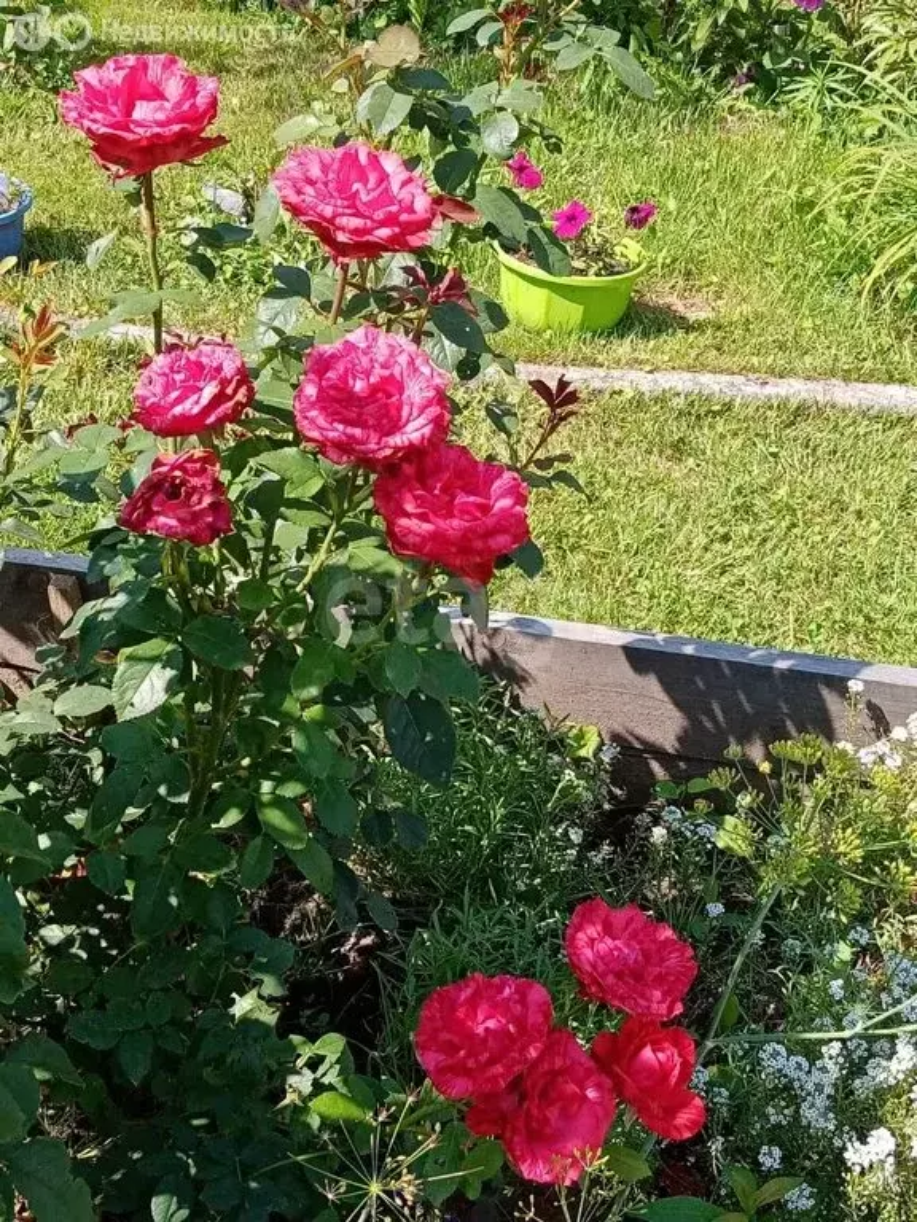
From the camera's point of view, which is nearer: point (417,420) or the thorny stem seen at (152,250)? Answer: point (417,420)
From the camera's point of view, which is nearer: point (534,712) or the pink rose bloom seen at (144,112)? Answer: pink rose bloom seen at (144,112)
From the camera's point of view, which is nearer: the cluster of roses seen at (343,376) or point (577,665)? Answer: cluster of roses seen at (343,376)
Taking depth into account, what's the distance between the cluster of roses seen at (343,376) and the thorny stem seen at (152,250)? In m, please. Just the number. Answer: 0.252
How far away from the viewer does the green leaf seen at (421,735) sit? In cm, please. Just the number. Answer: 140.0
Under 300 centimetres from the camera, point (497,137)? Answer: Yes.
